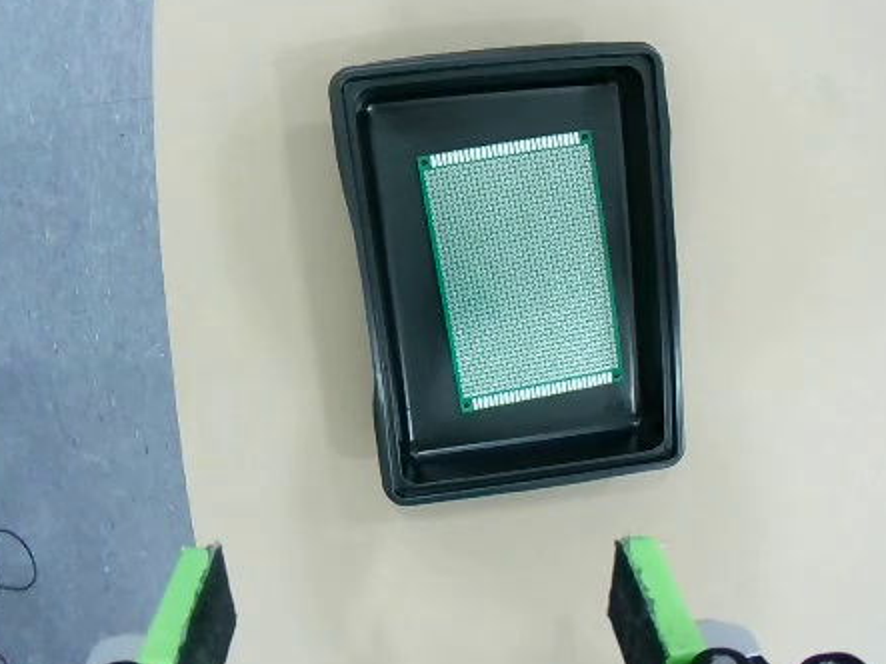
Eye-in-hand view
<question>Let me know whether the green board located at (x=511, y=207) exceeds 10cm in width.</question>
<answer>No</answer>
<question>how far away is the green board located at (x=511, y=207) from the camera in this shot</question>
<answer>Around 12.5in.</answer>
